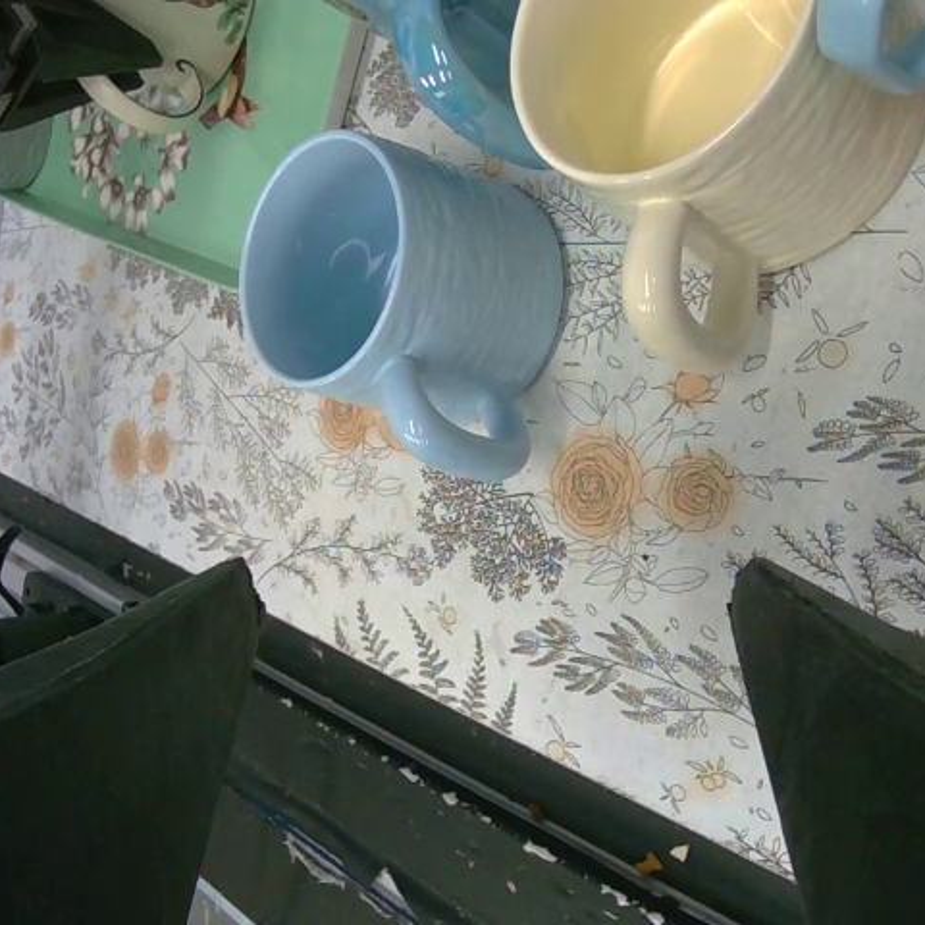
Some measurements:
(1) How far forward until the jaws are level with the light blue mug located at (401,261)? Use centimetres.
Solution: 14.0 centimetres.
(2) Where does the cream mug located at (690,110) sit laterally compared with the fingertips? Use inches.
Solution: Right by 2.7 inches.
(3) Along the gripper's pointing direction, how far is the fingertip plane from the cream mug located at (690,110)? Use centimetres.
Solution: 20.3 centimetres.
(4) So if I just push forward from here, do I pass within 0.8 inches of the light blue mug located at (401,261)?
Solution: No.
